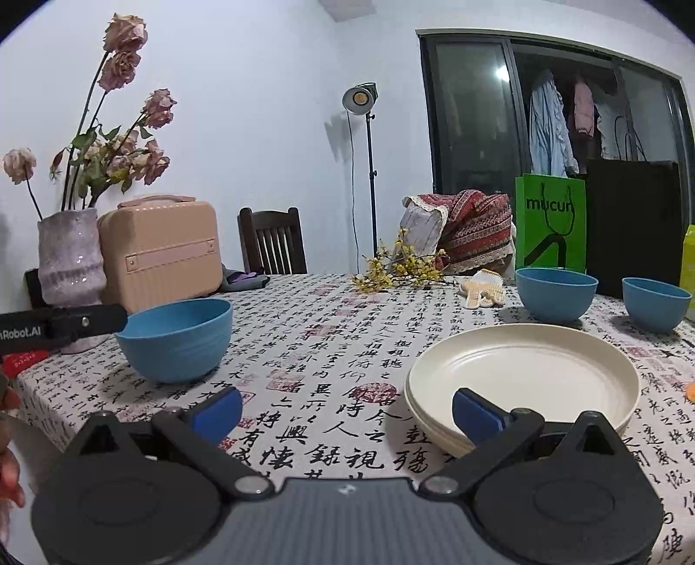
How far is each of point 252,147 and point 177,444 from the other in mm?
1371

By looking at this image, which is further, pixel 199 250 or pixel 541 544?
pixel 199 250

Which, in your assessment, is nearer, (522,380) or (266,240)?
(522,380)

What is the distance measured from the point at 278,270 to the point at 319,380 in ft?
3.523

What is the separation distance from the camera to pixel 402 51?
1762mm

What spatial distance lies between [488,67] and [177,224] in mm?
2410

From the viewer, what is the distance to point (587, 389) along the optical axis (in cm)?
22.2

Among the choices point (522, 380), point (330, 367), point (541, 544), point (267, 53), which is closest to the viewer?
point (541, 544)

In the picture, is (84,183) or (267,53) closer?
(84,183)

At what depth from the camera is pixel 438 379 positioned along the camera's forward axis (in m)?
0.282

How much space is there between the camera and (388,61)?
5.912 feet

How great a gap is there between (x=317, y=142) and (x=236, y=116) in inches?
30.47

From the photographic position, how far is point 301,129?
1.539m

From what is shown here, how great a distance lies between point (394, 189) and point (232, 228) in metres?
1.257

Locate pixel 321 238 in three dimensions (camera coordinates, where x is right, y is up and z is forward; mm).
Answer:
(-159, 437, 1853)

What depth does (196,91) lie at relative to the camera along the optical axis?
826 mm

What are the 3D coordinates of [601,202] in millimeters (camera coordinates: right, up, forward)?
(605, 266, 564)

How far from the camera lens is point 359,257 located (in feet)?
7.004

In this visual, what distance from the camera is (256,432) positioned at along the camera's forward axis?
252mm

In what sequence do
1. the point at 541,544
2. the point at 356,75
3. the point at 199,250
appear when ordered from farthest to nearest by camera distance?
the point at 356,75
the point at 199,250
the point at 541,544

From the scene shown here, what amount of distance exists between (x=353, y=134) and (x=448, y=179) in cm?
72.4

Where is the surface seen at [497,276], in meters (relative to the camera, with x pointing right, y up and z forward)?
(0.348, 0.087, 0.697)

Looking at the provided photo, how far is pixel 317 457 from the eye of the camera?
22.2 centimetres
